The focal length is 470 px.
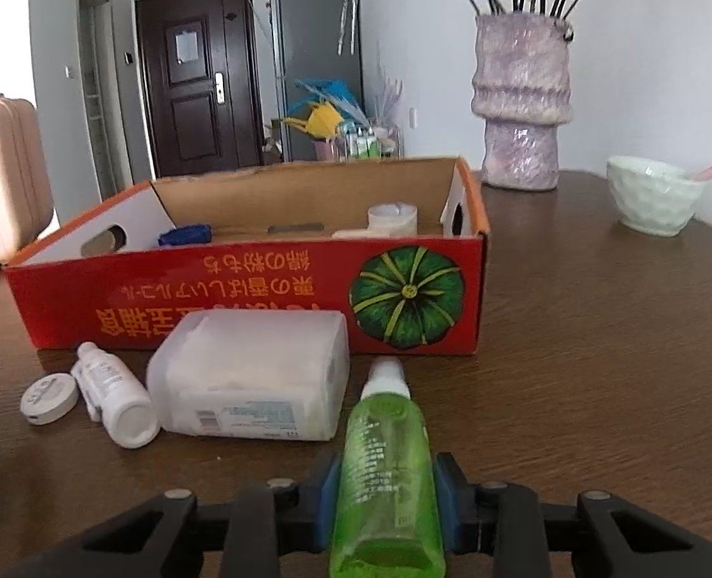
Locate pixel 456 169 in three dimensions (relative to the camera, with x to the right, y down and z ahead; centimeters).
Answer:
(8.8, -10.8, 40.6)

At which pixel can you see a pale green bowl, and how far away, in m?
(653, 196), 0.410 m

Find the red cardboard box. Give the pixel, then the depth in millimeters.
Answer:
(234, 301), 258 millimeters

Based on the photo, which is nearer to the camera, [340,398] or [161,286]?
[340,398]

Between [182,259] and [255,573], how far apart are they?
21.6 cm

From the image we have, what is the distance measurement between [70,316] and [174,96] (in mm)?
4765

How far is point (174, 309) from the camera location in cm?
26.7

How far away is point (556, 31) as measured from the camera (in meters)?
0.497

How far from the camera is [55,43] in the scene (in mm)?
2366

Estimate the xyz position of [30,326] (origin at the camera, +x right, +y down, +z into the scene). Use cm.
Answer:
(-24.8, 1.9, 29.6)

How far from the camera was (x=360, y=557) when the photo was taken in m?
0.095

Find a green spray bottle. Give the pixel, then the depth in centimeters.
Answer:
(386, 440), 12.9 centimeters

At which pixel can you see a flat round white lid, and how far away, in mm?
(47, 397), 236 mm

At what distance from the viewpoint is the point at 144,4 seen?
3807 mm

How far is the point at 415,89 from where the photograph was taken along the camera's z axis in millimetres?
1853

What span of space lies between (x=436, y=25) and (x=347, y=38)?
1568 mm

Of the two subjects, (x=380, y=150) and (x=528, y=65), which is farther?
(x=380, y=150)

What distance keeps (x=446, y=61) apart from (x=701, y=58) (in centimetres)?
112.6

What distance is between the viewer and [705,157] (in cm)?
47.8

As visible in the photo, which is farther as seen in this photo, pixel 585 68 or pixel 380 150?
pixel 380 150

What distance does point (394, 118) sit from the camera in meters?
2.223
